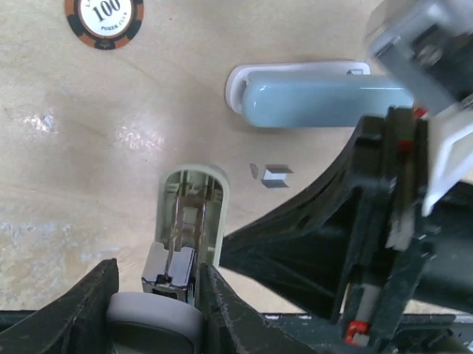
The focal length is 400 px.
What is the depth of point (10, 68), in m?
0.20
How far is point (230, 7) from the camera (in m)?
0.23
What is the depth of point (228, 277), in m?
0.35
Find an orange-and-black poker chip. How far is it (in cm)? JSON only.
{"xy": [103, 1], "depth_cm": 20.1}
